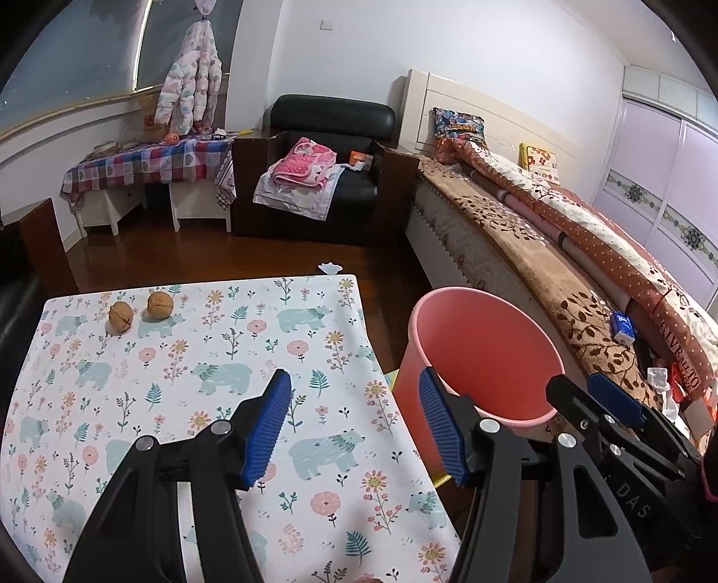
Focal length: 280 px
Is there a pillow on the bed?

Yes, there is.

Estimate how far from the lens the spot at [353, 451] is. Use a full sentence.

The image puts the spot at [353, 451] at a depth of 8.6 in.

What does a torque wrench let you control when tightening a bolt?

How much torque is applied

Of the two, the spot at [452, 140] and the spot at [130, 263], which one is farther back? Use a full sentence.

Of the spot at [452, 140] and the spot at [130, 263], the one with the larger depth is the spot at [452, 140].

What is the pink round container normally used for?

It is normally used for holding trash or other loose items.

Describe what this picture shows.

A wide-angle view of a room shows black gripper jaws with blue pads in front of a table with a bear-and-flower cover and two round brown nut-like items, with a pink bin, a bed, a black armchair and a cloth-covered table around it.

